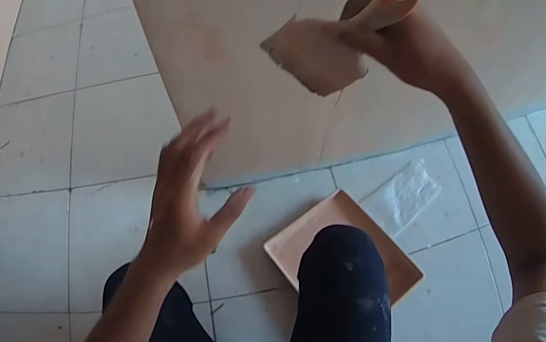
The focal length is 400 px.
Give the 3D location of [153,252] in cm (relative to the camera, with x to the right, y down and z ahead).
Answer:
(-12.0, 8.6, 38.9)

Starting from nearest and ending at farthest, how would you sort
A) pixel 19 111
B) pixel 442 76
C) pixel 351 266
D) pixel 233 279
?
1. pixel 442 76
2. pixel 351 266
3. pixel 233 279
4. pixel 19 111

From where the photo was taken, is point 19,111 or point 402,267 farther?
point 19,111

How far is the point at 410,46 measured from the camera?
0.33 m

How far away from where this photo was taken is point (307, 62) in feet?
1.31

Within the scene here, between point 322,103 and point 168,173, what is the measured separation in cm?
56.1

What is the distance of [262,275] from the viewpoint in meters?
0.99

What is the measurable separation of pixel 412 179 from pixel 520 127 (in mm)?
498

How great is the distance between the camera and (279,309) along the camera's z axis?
0.94 m

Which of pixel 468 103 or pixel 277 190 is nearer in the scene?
pixel 468 103

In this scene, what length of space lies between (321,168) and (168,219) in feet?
2.50

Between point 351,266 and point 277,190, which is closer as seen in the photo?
point 351,266

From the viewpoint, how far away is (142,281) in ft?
1.28

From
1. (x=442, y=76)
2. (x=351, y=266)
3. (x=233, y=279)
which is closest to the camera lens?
(x=442, y=76)

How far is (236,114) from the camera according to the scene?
2.574 ft

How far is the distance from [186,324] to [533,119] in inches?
51.27

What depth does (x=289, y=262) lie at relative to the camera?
3.205 feet

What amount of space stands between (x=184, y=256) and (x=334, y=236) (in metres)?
0.41

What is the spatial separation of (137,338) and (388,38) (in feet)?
1.34

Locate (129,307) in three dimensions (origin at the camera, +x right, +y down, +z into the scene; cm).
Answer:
(-14.8, 15.3, 39.4)

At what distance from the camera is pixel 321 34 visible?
348 millimetres

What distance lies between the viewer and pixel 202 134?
391 millimetres

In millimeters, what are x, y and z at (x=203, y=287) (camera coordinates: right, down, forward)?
(-172, 309, 1001)
